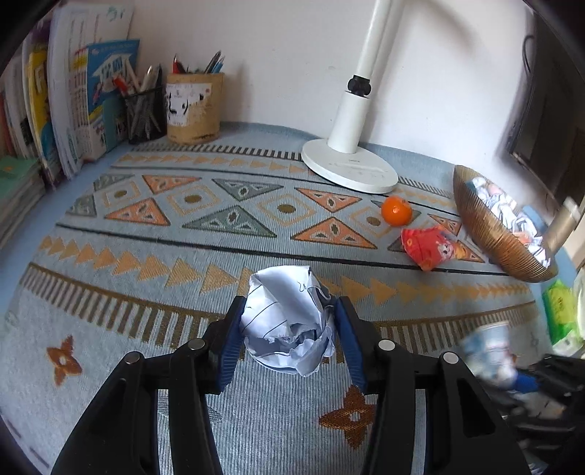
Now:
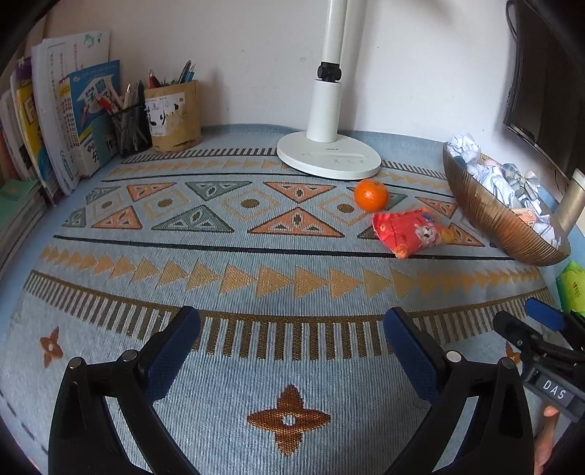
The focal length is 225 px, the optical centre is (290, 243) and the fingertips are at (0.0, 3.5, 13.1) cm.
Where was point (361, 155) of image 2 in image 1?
[381, 170]
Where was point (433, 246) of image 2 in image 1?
[448, 261]
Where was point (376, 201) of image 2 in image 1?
[402, 217]
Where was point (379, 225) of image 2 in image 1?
[406, 240]
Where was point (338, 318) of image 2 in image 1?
[384, 322]
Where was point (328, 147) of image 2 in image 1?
[350, 158]
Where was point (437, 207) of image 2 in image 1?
[445, 225]
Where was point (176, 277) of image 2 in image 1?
[223, 283]
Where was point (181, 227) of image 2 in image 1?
[218, 227]
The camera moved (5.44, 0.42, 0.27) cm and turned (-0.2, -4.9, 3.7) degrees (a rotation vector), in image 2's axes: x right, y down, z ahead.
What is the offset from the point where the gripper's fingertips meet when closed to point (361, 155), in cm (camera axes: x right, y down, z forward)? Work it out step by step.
In image 1: (381, 170)
Lens distortion: too large to triangulate
Estimated depth ~ 29.8 cm
Right of the camera ~ 10.4 cm
Down from the camera ~ -12.8 cm
Offset = (right, down, depth) - fingertips = (10.4, -12.8, 29.8) - (0.0, 3.5, 13.1) = (10.4, -16.3, 16.7) cm
Between the fingers? no
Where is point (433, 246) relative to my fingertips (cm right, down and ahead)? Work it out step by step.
In image 1: (448, 261)
Lens distortion: too large to triangulate
Estimated depth ~ 18.6 cm
Right of the camera ~ 13.8 cm
Down from the camera ~ 0.2 cm
Offset = (right, down, depth) - fingertips = (13.8, 0.2, 18.6) - (0.0, 3.5, 13.1) = (13.8, -3.3, 5.5) cm
Between the fingers? no
